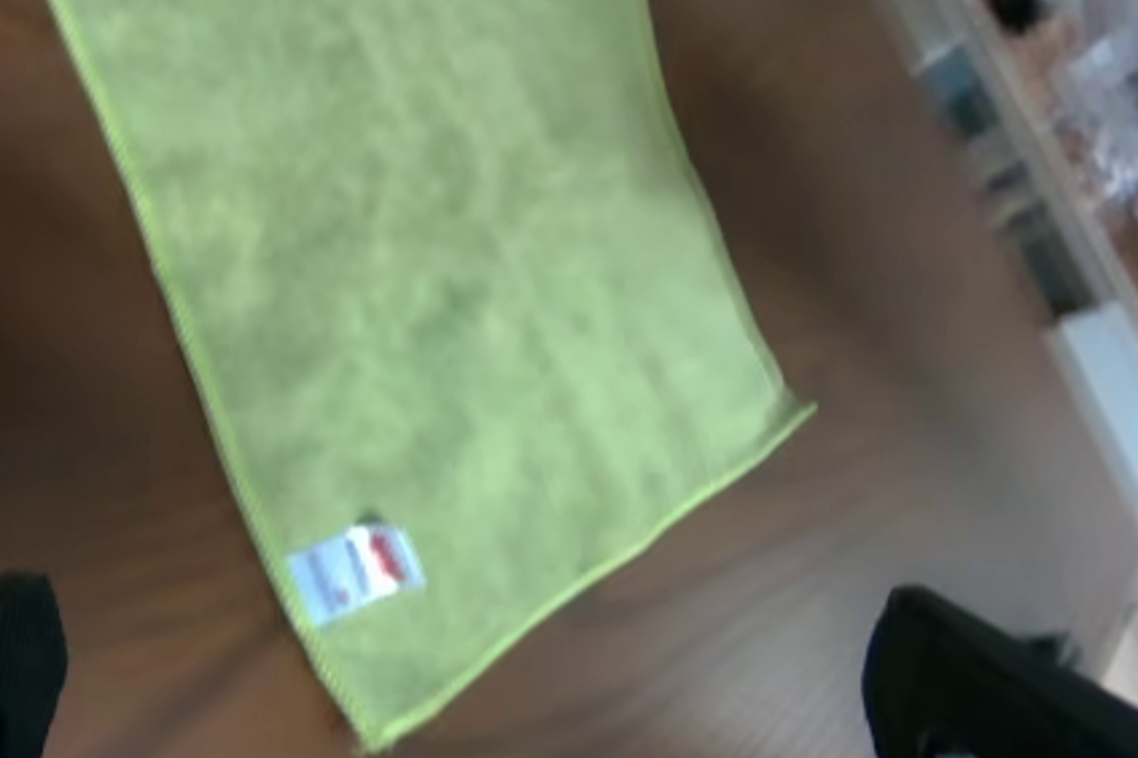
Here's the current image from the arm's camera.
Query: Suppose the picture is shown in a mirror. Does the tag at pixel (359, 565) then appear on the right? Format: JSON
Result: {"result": "yes"}
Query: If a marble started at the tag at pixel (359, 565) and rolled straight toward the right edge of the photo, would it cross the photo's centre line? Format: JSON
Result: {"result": "yes"}
